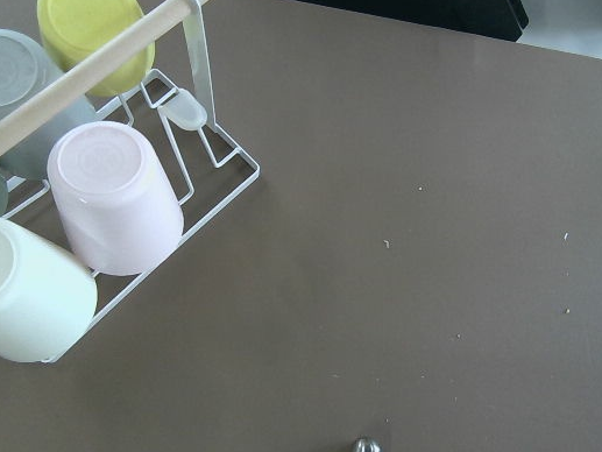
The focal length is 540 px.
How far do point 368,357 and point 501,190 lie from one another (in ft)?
0.670

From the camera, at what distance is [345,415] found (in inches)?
17.17

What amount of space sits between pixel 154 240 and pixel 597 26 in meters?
0.661

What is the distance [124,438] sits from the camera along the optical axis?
41.3 cm

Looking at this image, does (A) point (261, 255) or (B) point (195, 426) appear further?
(A) point (261, 255)

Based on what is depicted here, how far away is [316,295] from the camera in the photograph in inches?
18.11

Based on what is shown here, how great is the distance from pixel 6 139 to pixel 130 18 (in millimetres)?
105

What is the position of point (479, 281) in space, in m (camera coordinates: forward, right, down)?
(0.481, 0.160, 0.050)

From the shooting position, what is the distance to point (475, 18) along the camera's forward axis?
0.546 m

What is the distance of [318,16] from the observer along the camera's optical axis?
53.2 cm

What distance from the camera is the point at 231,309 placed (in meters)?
0.448

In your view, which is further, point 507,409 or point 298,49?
point 298,49

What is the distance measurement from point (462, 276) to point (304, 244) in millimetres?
146

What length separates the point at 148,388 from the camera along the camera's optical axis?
0.425 meters

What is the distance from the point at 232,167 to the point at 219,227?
2.19 inches

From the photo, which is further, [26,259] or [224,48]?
[224,48]

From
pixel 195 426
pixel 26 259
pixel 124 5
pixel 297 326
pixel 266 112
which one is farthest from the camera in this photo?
pixel 266 112

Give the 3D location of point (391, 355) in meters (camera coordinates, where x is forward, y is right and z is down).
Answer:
(0.453, 0.077, 0.110)

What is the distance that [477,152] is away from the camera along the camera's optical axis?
515 mm

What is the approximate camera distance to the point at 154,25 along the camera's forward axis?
12.35 inches

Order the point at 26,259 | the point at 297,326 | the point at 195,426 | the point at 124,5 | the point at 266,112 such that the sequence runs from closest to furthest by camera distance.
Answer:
the point at 26,259 → the point at 124,5 → the point at 195,426 → the point at 297,326 → the point at 266,112

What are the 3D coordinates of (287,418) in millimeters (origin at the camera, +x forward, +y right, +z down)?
(430, -11, 153)

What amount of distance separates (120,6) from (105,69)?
0.051m
